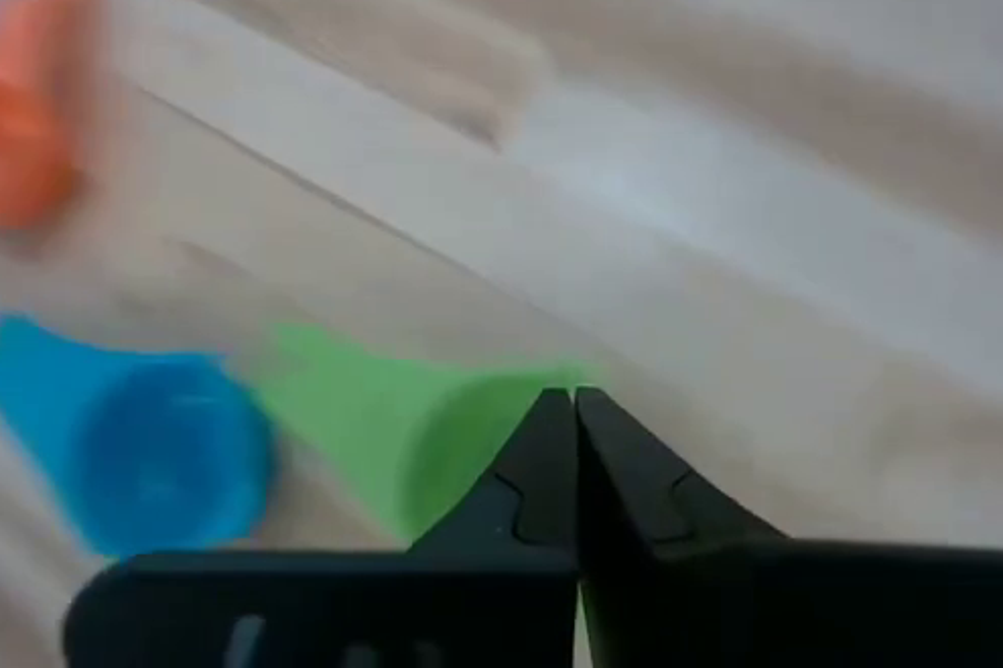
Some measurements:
To fit around the light blue cup at pixel (143, 433), the fingers should spread 8.4 centimetres.
The distance separating the green cup at pixel (409, 423) and the light blue cup at pixel (143, 433) is roughly 8.6 centimetres.
